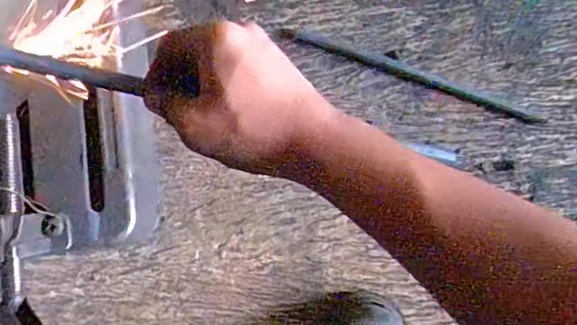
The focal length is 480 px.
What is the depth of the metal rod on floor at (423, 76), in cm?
51.5
